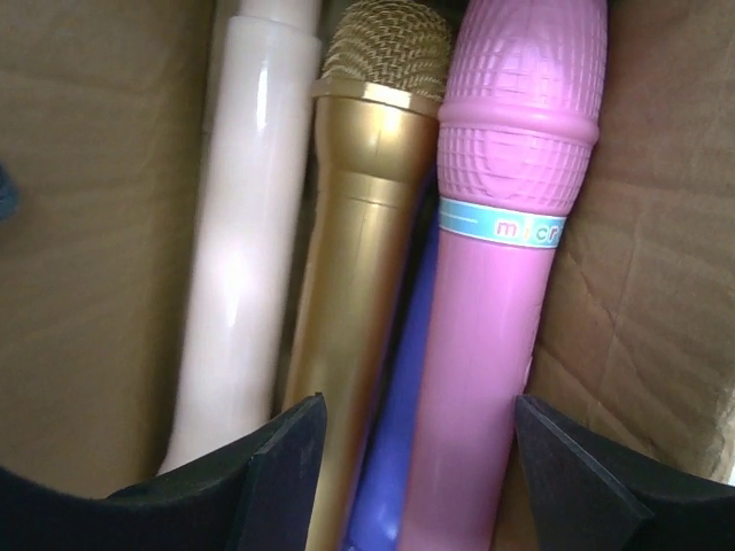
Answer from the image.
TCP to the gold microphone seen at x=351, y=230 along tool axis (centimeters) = 4
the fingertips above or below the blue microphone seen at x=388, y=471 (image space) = above
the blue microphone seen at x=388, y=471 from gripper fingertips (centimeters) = 4
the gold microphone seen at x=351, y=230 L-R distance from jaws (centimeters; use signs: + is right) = -2
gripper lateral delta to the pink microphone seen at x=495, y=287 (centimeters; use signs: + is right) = +2
